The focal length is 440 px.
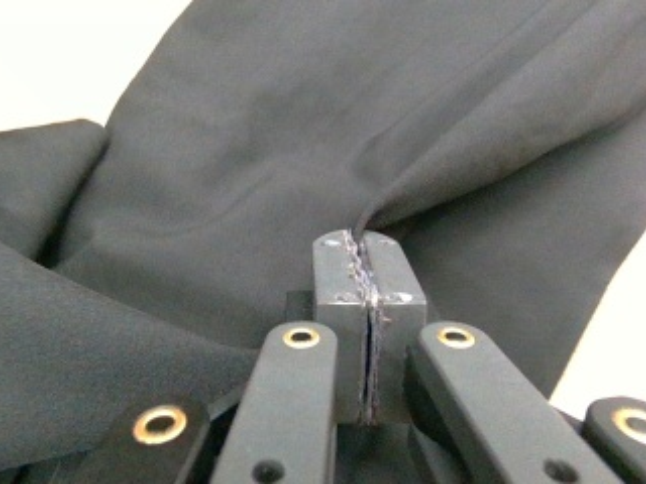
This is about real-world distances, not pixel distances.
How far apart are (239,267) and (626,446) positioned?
4.88 inches

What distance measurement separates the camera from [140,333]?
0.131 metres

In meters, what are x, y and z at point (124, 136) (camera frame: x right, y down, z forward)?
(-0.088, -0.047, 0.192)

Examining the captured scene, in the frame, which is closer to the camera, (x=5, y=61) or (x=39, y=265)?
(x=39, y=265)

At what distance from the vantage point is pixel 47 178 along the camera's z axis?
0.178 m

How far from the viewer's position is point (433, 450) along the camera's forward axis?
65 millimetres

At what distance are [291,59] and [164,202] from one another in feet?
0.297

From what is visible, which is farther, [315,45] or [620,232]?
[315,45]

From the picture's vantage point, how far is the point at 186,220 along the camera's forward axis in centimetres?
17.1

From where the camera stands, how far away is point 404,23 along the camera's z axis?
0.210m

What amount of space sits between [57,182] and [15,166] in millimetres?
19

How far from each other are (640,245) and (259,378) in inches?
5.27

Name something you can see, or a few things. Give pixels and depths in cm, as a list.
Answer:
- garment [293, 122]: 19.1 cm

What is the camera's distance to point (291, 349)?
7.0cm

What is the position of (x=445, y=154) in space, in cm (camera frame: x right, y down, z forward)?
(4.1, -3.0, 14.9)

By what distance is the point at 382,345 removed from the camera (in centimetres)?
8.1

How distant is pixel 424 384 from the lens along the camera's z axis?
0.229 feet
